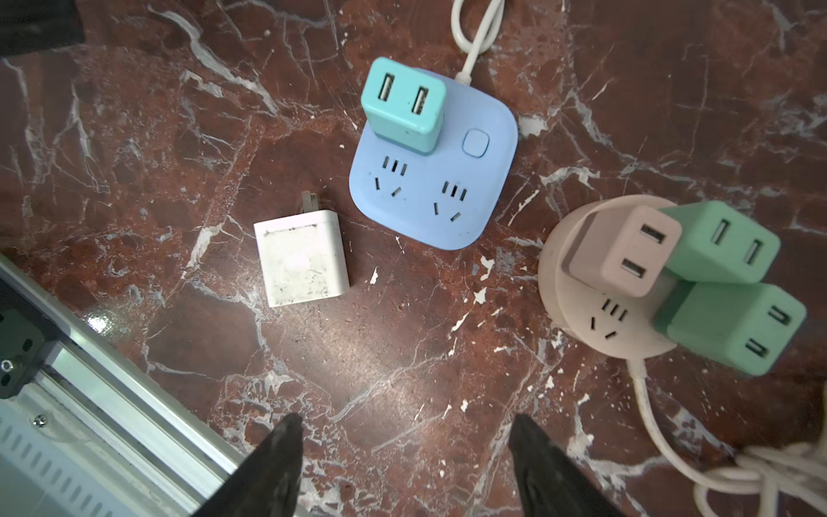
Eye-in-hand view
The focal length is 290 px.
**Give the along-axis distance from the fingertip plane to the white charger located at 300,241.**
roughly 0.122 meters

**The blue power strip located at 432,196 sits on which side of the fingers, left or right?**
right

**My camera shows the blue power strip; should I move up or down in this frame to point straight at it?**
up

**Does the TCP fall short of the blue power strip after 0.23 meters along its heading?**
no

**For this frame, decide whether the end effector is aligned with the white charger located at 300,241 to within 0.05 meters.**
no

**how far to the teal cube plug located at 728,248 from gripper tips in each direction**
right: 0.159 meters, then up: 0.029 meters, then forward: 0.065 meters

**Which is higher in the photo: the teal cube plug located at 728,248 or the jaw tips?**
the teal cube plug located at 728,248

